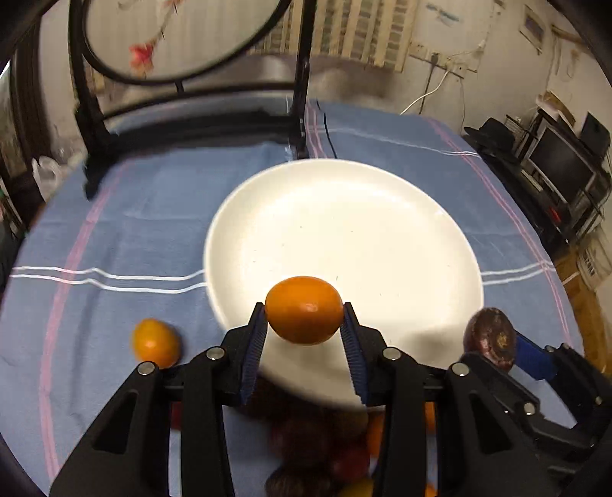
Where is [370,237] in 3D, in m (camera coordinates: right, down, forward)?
(0.070, -0.015, 0.236)

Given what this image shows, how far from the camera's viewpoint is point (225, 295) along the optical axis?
0.523 feet

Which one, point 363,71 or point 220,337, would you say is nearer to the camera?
point 220,337

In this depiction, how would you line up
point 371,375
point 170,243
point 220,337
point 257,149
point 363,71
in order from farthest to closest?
point 363,71 → point 257,149 → point 170,243 → point 220,337 → point 371,375

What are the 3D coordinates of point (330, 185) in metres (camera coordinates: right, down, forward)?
(0.032, -0.077, 0.264)

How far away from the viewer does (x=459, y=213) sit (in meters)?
0.293

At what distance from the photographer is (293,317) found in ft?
0.326

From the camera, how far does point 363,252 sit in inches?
8.82

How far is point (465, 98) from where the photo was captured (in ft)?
2.614

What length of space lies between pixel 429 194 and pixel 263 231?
0.820 feet

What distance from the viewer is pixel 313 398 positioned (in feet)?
0.387

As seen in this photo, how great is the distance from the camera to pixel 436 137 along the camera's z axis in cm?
45.3

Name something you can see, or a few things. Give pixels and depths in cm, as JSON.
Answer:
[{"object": "bare white plate", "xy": [344, 237], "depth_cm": 23.3}, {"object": "blue cloth", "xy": [133, 237], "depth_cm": 21.2}, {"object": "small orange fruit", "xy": [303, 309], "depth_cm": 9.9}]

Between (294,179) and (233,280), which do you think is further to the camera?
(294,179)

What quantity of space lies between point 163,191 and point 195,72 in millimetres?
168

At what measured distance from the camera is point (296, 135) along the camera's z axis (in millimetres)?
294

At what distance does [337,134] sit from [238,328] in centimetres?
39.3

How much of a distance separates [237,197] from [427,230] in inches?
8.17
